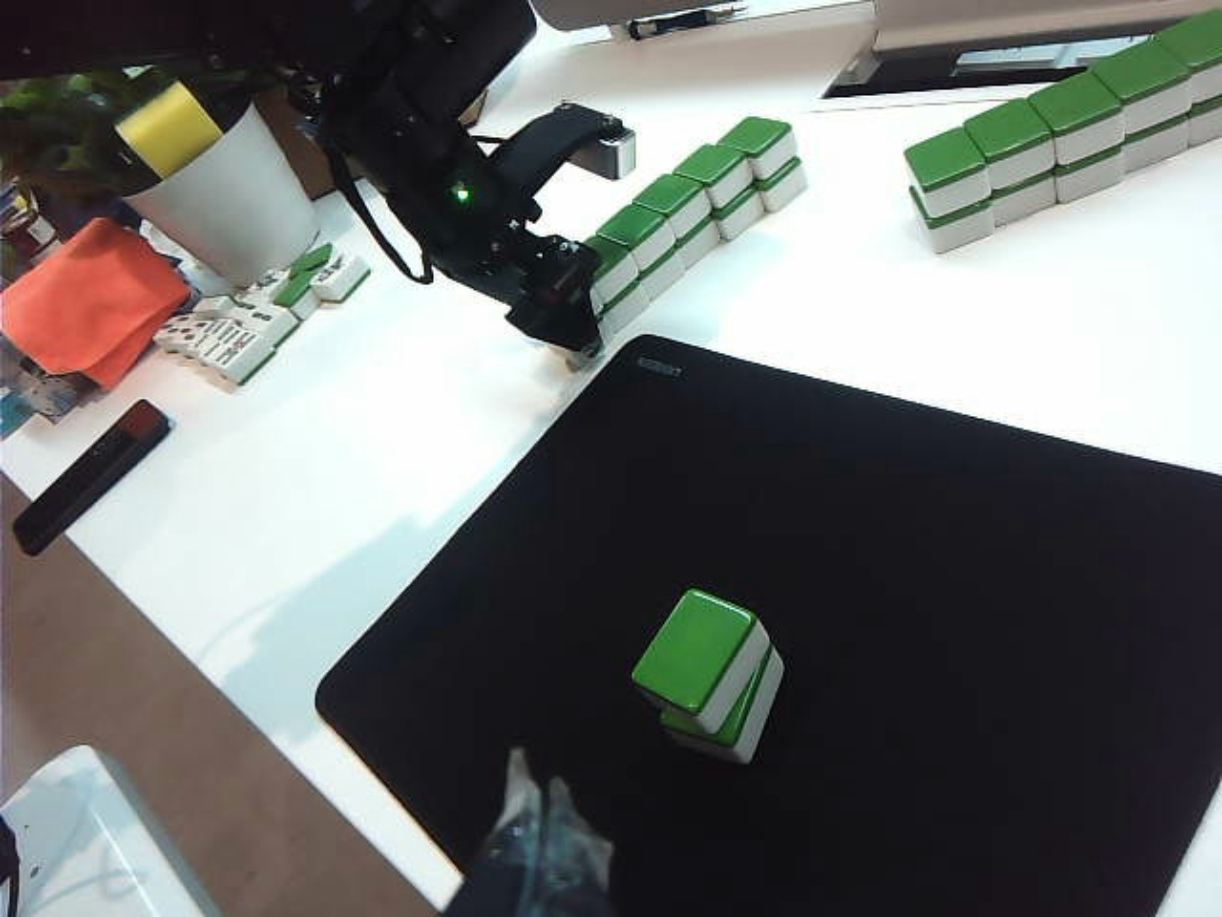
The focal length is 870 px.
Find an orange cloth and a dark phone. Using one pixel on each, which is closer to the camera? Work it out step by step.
Orange cloth: pixel (86, 310), depth ≈ 85.4 cm
Dark phone: pixel (142, 428), depth ≈ 75.0 cm
Depths: 75.0 < 85.4
Closer: dark phone
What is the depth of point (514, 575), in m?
0.454
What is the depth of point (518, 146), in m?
0.482
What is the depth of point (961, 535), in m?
0.356
